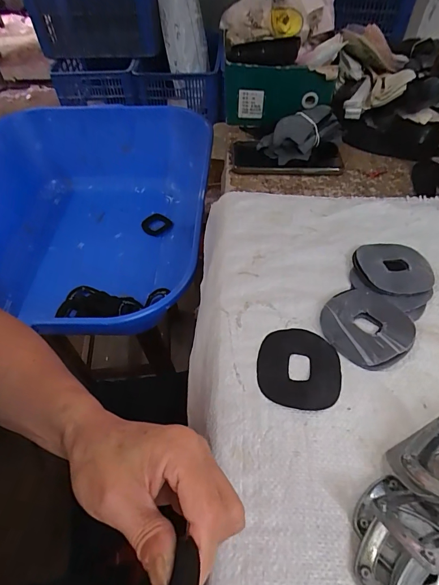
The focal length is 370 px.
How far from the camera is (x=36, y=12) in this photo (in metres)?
1.65

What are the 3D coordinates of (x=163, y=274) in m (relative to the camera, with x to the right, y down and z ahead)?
(-0.115, -0.036, 0.757)

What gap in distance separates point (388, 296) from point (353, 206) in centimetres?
15.9

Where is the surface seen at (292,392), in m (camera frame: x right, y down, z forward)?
(0.066, 0.089, 0.331)

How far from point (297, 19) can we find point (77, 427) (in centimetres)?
72.1

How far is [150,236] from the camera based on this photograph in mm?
834

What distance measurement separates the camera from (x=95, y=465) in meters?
0.21

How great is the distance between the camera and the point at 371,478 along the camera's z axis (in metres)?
0.29

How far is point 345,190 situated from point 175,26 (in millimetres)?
1548

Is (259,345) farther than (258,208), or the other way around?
(258,208)

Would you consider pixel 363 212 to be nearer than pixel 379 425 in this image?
No

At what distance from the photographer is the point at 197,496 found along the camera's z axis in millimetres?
188

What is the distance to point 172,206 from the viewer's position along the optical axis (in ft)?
2.92

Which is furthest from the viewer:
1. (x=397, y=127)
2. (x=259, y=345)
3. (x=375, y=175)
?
(x=397, y=127)

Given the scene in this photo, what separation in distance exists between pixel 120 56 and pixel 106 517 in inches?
82.81

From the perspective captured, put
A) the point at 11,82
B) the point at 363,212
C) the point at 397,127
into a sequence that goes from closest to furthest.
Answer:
the point at 363,212
the point at 397,127
the point at 11,82

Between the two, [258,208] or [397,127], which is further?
[397,127]

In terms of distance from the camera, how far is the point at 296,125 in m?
0.55

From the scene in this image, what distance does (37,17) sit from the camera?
1.63 m

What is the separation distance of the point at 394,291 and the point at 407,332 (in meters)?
0.05

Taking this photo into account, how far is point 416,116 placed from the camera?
616 mm

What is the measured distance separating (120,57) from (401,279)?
1937 millimetres

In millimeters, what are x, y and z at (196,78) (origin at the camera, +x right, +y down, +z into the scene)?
(-108, -988, 1709)
